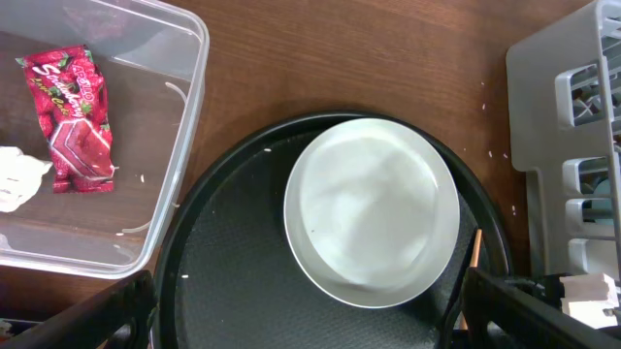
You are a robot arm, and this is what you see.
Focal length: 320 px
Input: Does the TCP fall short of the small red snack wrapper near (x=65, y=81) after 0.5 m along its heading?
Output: No
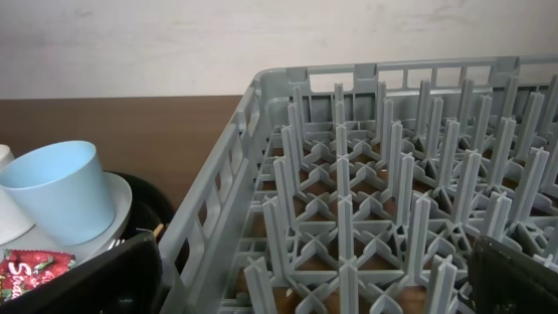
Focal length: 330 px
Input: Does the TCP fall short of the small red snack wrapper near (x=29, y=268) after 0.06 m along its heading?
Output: Yes
